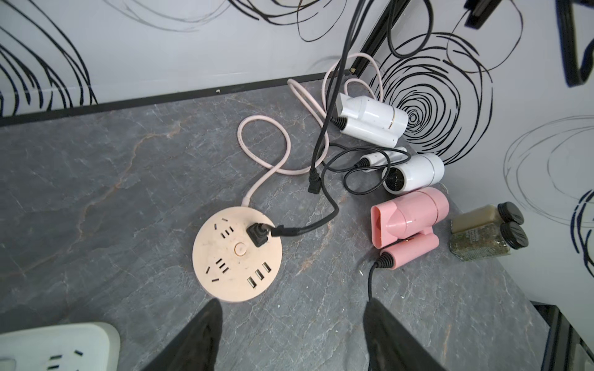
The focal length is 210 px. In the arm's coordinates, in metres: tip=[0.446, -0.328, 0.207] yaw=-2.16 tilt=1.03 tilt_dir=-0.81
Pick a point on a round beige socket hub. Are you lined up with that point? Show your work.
Round beige socket hub: at (238, 256)
Spot straight below the gripper: (239, 312)
Gap right in the image ≈ -0.013 m
Gap up in the image ≈ 0.055 m
Image right, in the arm's axes = (cos(yaw), sin(yaw)) = (cos(-2.16), sin(-2.16)) = (-0.556, -0.831)
Image up, in the arm's axes = (-sin(yaw), cos(yaw)) = (0.831, -0.556)
Move = gap right × image right + gap up × image up = -0.013 × (-0.556, -0.831) + 0.055 × (0.831, -0.556) = (0.053, -0.020) m
New position = tip + move = (0.446, -0.328) + (0.053, -0.020) = (0.499, -0.348) m
Length of the move = √(0.053² + (-0.020)²) = 0.057 m
Lined up (within 0.02 m)? 0.057 ≥ 0.02, so no
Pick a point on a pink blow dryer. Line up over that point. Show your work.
Pink blow dryer: at (408, 221)
Spot straight below the gripper: (239, 312)
Gap right in the image ≈ 0.249 m
Gap up in the image ≈ 0.119 m
Image right, in the arm's axes = (cos(yaw), sin(yaw)) = (cos(-2.16), sin(-2.16)) = (-0.556, -0.831)
Image up, in the arm's axes = (-sin(yaw), cos(yaw)) = (0.831, -0.556)
Move = gap right × image right + gap up × image up = 0.249 × (-0.556, -0.831) + 0.119 × (0.831, -0.556) = (-0.040, -0.273) m
New position = tip + move = (0.446, -0.328) + (-0.040, -0.273) = (0.406, -0.601) m
Length of the move = √((-0.040)² + (-0.273)²) = 0.276 m
Lined up already (within 0.02 m)? 0.276 ≥ 0.02, so no
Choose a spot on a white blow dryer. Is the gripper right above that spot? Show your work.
White blow dryer: at (370, 121)
Spot straight below the gripper: (239, 312)
Gap right in the image ≈ 0.225 m
Gap up in the image ≈ 0.332 m
Image right, in the arm's axes = (cos(yaw), sin(yaw)) = (cos(-2.16), sin(-2.16)) = (-0.556, -0.831)
Image up, in the arm's axes = (-sin(yaw), cos(yaw)) = (0.831, -0.556)
Move = gap right × image right + gap up × image up = 0.225 × (-0.556, -0.831) + 0.332 × (0.831, -0.556) = (0.151, -0.372) m
New position = tip + move = (0.446, -0.328) + (0.151, -0.372) = (0.597, -0.700) m
Length of the move = √(0.151² + (-0.372)²) = 0.401 m
Lined up (within 0.02 m)? 0.401 ≥ 0.02, so no
